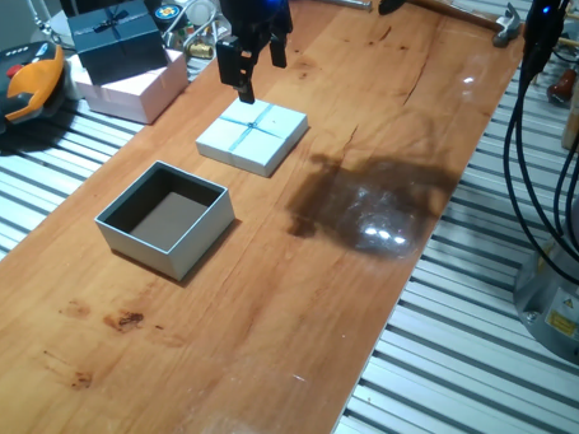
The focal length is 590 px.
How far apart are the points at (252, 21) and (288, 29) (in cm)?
11.2
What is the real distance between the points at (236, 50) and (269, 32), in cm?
7.5
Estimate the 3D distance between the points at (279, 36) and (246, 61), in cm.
7.1
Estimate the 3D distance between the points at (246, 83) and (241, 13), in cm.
9.5
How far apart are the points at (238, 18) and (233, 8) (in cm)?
1.4
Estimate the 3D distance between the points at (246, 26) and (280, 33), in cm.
7.6
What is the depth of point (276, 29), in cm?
79.8
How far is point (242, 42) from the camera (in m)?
0.749
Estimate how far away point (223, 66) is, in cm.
75.3
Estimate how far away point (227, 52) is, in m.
0.735
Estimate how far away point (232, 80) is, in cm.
76.5
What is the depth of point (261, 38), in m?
0.767
